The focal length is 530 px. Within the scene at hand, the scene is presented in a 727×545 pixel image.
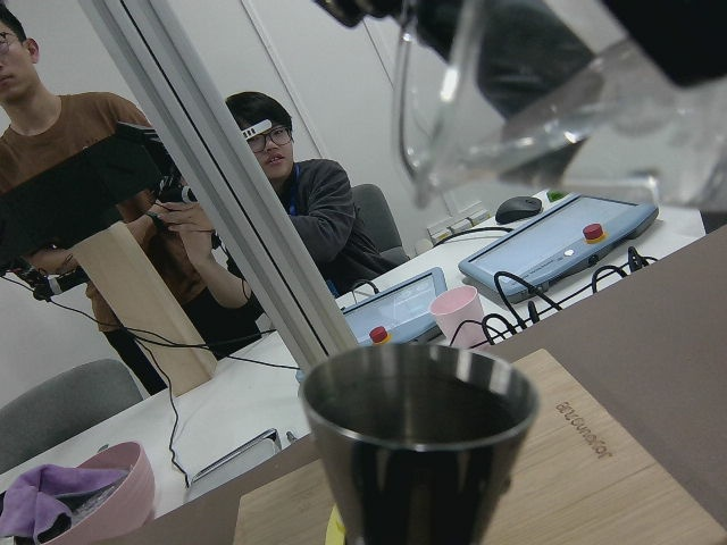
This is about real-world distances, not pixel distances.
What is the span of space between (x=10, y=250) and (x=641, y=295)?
112.4cm

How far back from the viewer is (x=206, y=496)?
0.577 metres

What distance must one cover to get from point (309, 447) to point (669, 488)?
1.127 ft

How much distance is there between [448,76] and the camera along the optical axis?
0.188 metres

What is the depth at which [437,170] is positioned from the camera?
21.9 centimetres

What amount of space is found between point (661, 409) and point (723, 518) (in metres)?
0.100

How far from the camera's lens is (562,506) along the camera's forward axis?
1.118 ft

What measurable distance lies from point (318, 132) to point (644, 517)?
2.190 m

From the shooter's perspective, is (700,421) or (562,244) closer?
(700,421)

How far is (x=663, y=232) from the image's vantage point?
0.823 m

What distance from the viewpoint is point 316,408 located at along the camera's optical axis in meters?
0.257

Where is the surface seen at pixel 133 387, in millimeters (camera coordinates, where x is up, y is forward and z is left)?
(-278, 1306, 570)

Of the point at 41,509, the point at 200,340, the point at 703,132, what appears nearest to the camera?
the point at 703,132

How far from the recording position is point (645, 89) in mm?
156

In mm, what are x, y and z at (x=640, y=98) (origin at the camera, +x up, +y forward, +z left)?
(54, 159, -83)

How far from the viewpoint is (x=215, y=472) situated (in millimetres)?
762

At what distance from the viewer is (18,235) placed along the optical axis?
1.053m

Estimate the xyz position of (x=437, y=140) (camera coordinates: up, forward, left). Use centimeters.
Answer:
(5.4, 21.1, -2.9)

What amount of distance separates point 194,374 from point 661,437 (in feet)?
3.300

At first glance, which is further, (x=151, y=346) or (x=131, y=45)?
(x=151, y=346)

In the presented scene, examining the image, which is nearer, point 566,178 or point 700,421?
point 566,178

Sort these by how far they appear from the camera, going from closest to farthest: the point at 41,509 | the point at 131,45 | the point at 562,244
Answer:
the point at 131,45, the point at 41,509, the point at 562,244

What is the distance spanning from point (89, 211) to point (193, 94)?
2.405 feet
